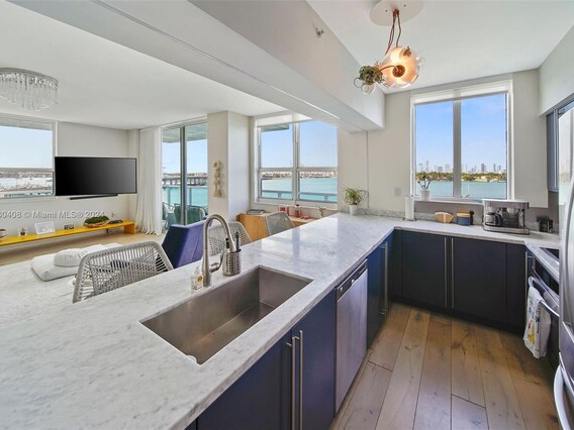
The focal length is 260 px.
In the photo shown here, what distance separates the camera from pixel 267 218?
2.89 m

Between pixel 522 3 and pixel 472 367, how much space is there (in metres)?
2.52

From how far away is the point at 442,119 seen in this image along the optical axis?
305cm

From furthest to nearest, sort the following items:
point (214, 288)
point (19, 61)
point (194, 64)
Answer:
point (19, 61) > point (194, 64) > point (214, 288)

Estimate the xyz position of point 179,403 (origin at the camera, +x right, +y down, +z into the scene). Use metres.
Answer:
(-0.23, 0.41, 0.57)

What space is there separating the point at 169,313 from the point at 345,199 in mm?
2986

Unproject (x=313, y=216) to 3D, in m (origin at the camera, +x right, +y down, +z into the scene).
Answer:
(0.46, 0.02, 4.31)

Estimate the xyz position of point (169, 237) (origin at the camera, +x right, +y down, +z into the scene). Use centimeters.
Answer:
(-121, 23, 271)

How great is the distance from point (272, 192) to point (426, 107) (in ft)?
9.49

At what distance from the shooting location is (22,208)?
5.35 metres

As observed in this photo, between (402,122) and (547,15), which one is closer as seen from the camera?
(547,15)

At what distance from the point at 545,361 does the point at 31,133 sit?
27.4 feet

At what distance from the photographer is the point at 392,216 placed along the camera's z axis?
3312 millimetres

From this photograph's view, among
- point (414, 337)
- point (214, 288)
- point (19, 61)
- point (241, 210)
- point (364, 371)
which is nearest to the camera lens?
point (214, 288)

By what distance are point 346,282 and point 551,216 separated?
2.53 meters

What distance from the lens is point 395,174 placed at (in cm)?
325

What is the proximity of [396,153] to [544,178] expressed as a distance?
1.46 metres

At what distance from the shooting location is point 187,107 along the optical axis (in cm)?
452

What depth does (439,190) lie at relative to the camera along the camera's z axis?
313 centimetres

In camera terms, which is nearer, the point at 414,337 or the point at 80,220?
the point at 414,337

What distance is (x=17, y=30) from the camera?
2240 mm

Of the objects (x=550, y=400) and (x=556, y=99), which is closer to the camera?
(x=550, y=400)

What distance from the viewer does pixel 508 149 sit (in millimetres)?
2679
